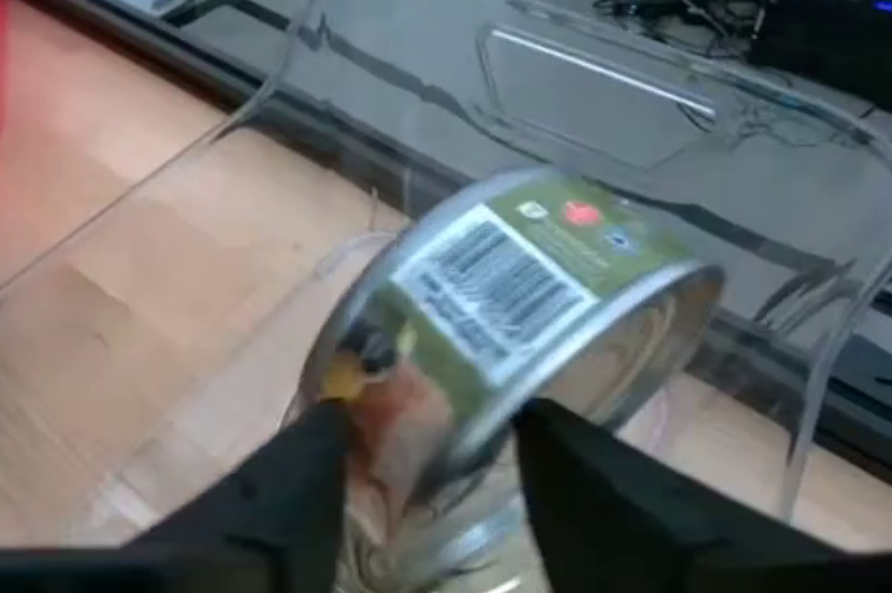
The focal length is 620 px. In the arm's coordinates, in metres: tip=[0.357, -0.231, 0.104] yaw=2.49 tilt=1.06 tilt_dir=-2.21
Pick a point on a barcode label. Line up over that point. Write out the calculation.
Barcode label: at (521, 320)
Spot straight below the gripper: (428, 417)
Error right in the image: about 0.012 m
Error up in the image: about 0.003 m
Image right, in the arm's axes = (cos(yaw), sin(yaw)) = (cos(2.49), sin(2.49)) = (-0.795, 0.606)
Image up, in the arm's axes = (-sin(yaw), cos(yaw)) = (-0.606, -0.795)
Move = error right * image right + error up * image up = 0.012 * (-0.795, 0.606) + 0.003 * (-0.606, -0.795) = (-0.011, 0.005) m
Goal = tip + move = (0.357, -0.231) + (-0.011, 0.005) = (0.346, -0.226) m
Length of the move = sqrt((-0.011)^2 + 0.005^2) = 0.012 m
Already lined up (within 0.02 m)? 0.012 < 0.02, so yes
